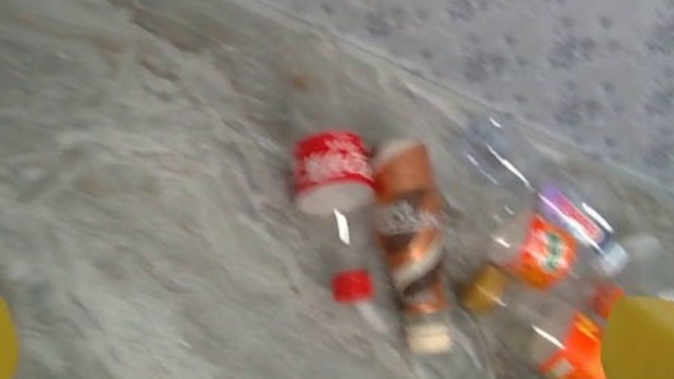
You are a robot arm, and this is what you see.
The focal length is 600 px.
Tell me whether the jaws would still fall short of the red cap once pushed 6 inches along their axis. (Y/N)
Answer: Y
